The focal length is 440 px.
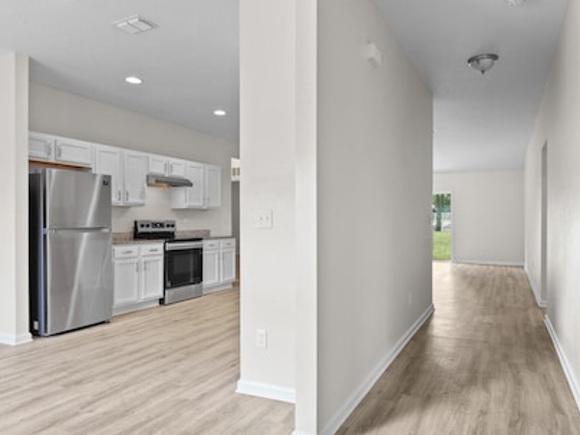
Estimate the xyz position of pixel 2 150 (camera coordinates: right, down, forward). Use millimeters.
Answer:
(-2664, -617, 4336)

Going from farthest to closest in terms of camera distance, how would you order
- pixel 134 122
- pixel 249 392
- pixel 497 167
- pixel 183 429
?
1. pixel 497 167
2. pixel 134 122
3. pixel 249 392
4. pixel 183 429

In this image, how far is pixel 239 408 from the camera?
2.61m

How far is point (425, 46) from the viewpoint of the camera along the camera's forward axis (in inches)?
146

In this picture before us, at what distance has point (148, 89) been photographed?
5269 millimetres

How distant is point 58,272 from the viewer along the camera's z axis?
14.7ft

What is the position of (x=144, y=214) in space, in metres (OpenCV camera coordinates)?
(-2.07, -0.03, 6.47)

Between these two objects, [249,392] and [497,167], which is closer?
[249,392]

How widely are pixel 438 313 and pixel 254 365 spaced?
3.01 meters

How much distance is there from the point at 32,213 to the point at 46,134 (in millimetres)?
1111

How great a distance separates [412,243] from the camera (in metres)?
4.19

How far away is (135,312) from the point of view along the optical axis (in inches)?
219

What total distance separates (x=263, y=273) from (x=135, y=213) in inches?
158

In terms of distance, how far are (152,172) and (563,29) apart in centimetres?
505

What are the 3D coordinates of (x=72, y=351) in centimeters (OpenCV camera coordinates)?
(-188, 117, 391)

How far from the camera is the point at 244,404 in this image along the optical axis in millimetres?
2672

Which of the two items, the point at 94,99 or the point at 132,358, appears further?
the point at 94,99

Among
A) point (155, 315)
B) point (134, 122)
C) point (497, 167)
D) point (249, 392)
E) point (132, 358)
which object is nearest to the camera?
point (249, 392)

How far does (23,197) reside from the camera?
169 inches

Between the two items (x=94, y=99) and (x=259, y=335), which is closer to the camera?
(x=259, y=335)

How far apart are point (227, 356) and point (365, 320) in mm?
1381

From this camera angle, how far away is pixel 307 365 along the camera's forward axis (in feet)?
6.97

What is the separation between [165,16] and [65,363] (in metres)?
2.79
